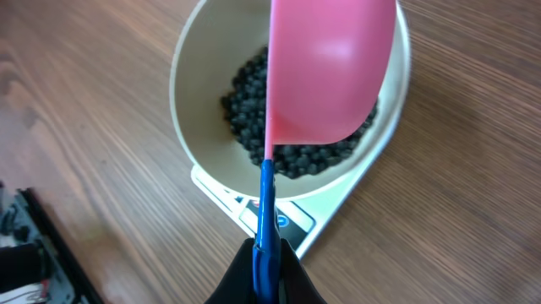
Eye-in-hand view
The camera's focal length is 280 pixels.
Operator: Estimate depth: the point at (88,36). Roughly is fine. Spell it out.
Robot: four hundred thirty-seven millimetres
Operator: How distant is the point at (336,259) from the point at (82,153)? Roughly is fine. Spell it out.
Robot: four hundred fourteen millimetres
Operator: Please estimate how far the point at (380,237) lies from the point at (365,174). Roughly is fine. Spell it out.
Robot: fifty-seven millimetres
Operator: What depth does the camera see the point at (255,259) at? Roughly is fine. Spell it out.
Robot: seventy-one millimetres
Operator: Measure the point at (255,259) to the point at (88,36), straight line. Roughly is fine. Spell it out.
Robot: five hundred ten millimetres
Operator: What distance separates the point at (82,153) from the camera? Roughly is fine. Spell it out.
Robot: four hundred thirty-five millimetres
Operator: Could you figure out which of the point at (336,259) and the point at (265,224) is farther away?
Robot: the point at (336,259)
